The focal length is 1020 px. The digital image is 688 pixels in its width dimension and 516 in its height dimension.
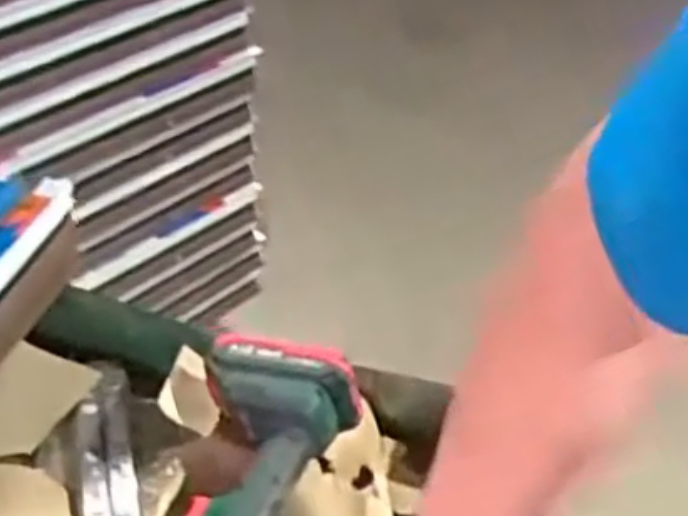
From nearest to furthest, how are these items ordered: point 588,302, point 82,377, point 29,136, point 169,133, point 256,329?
point 588,302 → point 82,377 → point 29,136 → point 169,133 → point 256,329

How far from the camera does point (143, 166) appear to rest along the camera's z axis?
5.174 ft

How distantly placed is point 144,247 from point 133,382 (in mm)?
701

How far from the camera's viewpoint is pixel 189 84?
157.2 cm

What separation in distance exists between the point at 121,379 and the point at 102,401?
0.026 meters

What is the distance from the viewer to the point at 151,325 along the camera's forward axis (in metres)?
0.913

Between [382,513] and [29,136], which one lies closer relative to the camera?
[382,513]

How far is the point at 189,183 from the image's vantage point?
5.471 ft

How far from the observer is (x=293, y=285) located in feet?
6.814

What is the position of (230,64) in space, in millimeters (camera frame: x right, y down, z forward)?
(-182, -309, 1611)

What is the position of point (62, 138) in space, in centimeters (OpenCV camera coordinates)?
(-40.3, -17.2, 143.1)

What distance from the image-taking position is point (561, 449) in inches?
18.84

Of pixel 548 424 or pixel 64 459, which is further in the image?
pixel 64 459

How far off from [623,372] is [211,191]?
4.259 ft

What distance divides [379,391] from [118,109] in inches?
30.40

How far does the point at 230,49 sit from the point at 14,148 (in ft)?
1.334

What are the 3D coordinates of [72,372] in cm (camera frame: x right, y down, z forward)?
(-25.8, 10.9, 95.3)

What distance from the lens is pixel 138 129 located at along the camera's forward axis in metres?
1.536

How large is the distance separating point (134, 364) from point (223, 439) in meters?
0.162

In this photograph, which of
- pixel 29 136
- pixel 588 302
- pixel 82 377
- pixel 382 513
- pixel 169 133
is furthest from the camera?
pixel 169 133

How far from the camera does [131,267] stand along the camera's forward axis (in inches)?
64.88

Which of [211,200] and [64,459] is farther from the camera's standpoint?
[211,200]

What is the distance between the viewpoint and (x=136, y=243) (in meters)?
1.625
